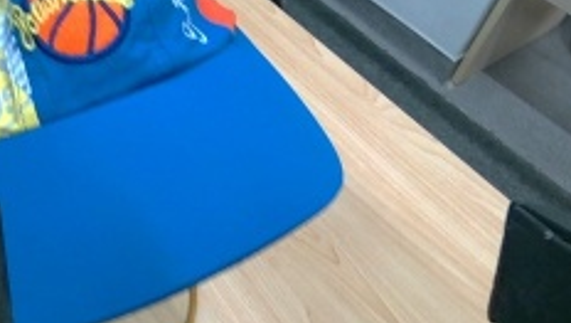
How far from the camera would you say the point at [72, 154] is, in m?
0.16 metres.
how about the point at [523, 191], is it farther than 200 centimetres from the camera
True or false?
False.
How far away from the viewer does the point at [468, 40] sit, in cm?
154 centimetres.
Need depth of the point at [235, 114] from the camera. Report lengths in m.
0.18 metres.
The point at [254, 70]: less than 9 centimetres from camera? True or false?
False.
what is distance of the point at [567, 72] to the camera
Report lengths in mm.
1787 millimetres.
